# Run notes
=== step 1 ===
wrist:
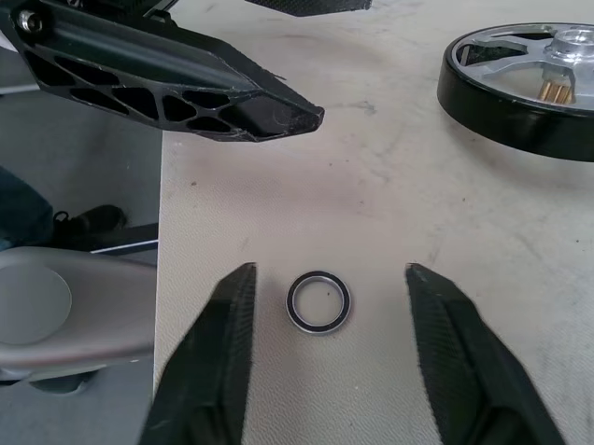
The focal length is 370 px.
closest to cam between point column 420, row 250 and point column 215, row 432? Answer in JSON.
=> {"result": "point column 215, row 432"}
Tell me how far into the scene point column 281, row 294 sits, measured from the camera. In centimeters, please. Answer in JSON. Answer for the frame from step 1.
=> {"result_cm": 11.7}
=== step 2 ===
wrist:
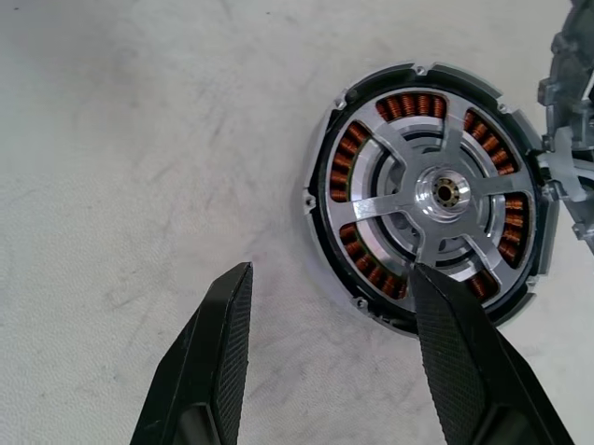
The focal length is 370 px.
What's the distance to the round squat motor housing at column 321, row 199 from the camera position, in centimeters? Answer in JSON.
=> {"result_cm": 11.6}
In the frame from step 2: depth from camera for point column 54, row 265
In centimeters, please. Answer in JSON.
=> {"result_cm": 11.8}
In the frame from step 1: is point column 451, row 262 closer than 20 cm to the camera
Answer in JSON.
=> {"result": true}
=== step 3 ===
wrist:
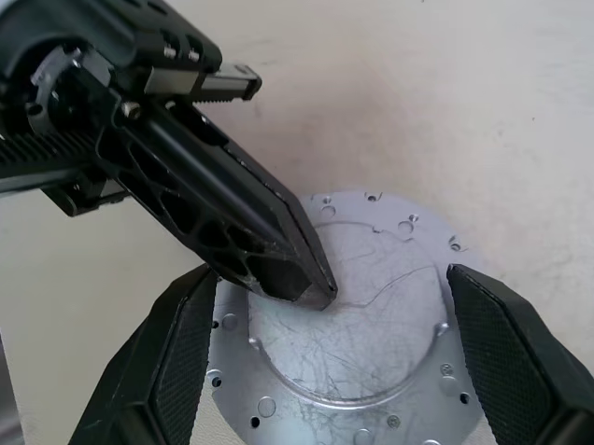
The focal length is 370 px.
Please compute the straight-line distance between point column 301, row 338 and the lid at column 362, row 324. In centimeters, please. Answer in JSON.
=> {"result_cm": 1.7}
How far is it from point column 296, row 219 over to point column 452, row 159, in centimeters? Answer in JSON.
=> {"result_cm": 11.1}
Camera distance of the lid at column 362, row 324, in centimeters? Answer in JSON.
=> {"result_cm": 9.8}
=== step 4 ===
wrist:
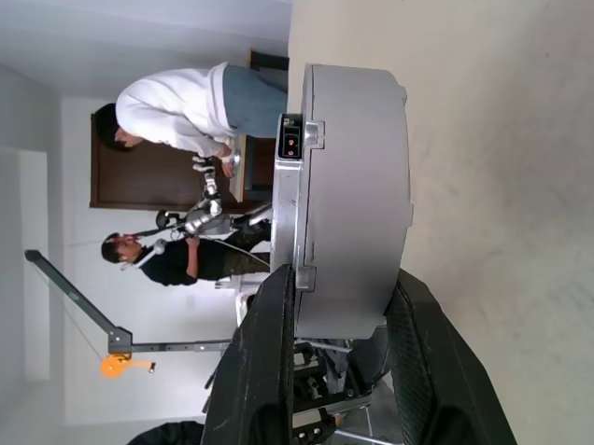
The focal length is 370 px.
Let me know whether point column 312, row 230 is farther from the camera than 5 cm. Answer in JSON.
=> {"result": true}
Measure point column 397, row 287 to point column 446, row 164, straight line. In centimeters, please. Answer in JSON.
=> {"result_cm": 16.0}
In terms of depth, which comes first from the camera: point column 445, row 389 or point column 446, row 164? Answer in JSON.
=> {"result": "point column 445, row 389"}
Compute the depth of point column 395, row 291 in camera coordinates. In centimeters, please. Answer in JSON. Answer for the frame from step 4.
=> {"result_cm": 8.6}
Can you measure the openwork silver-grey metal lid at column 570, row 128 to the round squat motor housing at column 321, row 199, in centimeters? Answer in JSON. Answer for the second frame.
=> {"result_cm": 8.2}
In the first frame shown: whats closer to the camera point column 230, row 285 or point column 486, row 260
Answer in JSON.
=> {"result": "point column 230, row 285"}
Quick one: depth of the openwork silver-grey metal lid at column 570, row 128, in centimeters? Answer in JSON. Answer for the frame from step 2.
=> {"result_cm": 11.7}
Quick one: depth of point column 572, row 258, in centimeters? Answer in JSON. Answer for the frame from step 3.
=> {"result_cm": 14.2}
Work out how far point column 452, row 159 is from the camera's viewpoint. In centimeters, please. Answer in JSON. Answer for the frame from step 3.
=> {"result_cm": 17.4}
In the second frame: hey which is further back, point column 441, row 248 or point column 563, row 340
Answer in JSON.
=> {"result": "point column 563, row 340"}
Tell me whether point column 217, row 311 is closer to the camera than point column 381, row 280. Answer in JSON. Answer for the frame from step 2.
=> {"result": true}
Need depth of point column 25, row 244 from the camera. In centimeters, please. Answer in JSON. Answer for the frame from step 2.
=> {"result_cm": 11.7}
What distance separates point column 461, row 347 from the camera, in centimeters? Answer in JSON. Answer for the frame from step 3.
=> {"result_cm": 9.7}
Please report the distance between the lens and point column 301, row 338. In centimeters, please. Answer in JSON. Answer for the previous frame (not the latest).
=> {"result_cm": 9.8}
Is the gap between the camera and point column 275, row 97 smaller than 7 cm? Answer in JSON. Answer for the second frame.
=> {"result": false}
